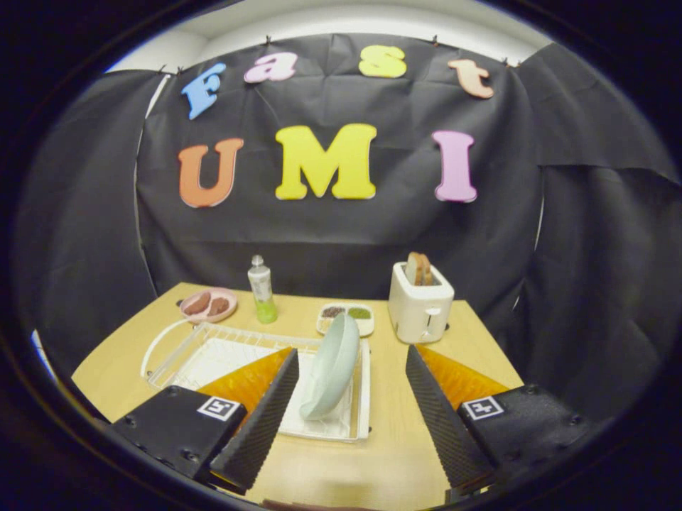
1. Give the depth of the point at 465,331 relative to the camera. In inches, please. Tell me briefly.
Around 20.9 inches.
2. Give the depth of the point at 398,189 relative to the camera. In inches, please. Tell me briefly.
Around 29.0 inches.
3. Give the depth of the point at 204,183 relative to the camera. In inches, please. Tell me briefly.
Around 29.1 inches.
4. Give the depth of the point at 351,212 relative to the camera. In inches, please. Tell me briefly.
Around 30.4 inches.
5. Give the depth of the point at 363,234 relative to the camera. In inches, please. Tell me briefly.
Around 31.1 inches.
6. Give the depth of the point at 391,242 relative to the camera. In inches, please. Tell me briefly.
Around 31.1 inches.
